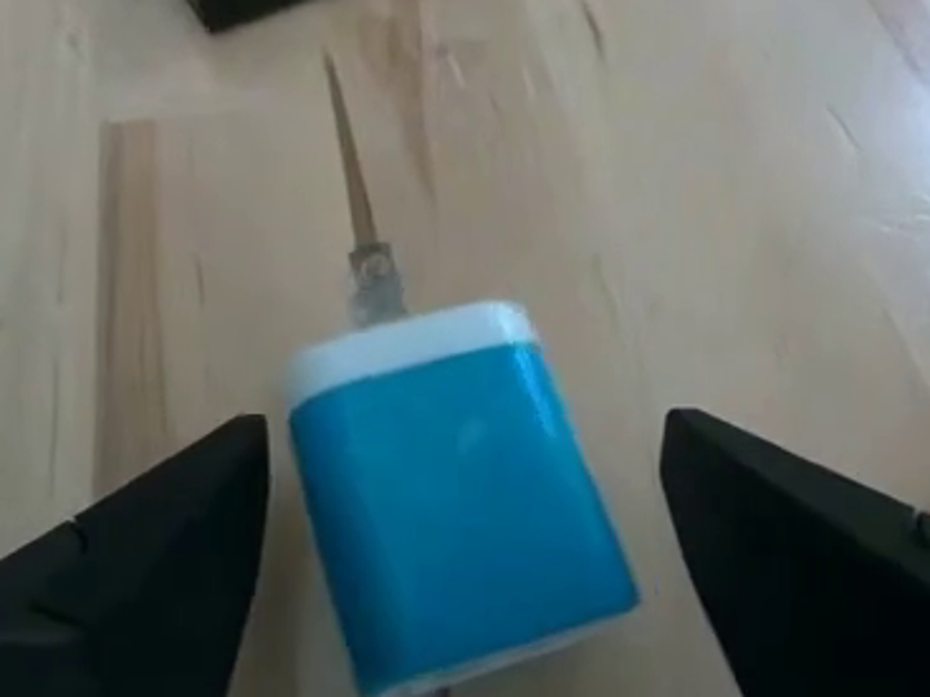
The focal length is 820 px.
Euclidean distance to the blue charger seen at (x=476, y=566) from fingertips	2.3 cm
